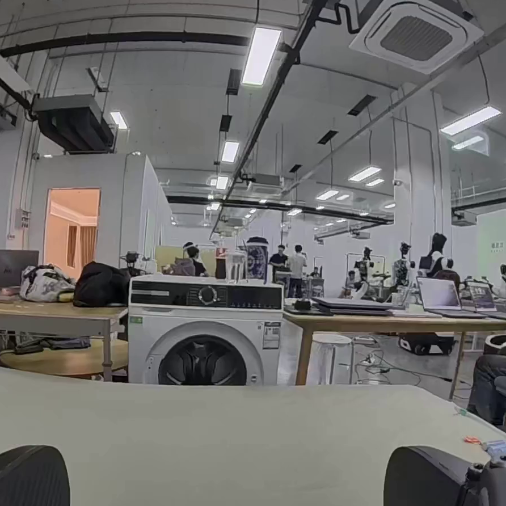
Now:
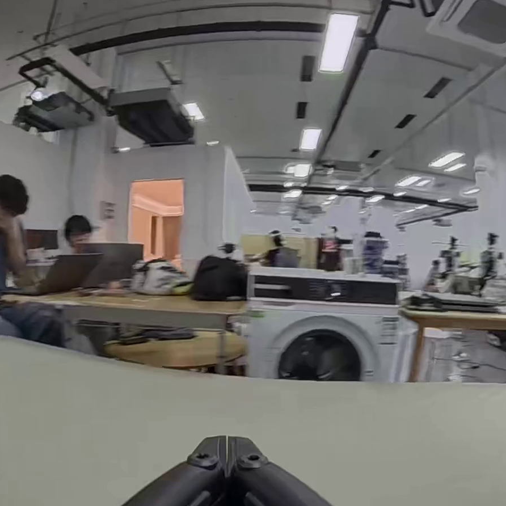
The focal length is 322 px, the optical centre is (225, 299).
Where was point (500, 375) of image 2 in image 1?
[410, 377]
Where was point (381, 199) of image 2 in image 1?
[301, 212]
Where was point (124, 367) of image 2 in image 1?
[5, 374]
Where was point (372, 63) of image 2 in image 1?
[294, 78]
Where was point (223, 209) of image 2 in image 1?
[140, 220]
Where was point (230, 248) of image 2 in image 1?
[132, 258]
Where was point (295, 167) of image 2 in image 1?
[217, 179]
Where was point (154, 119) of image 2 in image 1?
[75, 126]
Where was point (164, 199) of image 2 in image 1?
[82, 208]
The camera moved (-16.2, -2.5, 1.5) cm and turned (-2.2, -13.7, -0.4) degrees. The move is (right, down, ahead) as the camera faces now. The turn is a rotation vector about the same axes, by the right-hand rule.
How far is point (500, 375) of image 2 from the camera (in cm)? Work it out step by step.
Match in image 1: (410, 377)
Lens distortion: too large to triangulate
Depth ≈ 221.8 cm
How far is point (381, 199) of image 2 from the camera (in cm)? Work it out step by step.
Match in image 1: (301, 212)
Lens distortion: too large to triangulate
Depth ≈ 751.1 cm
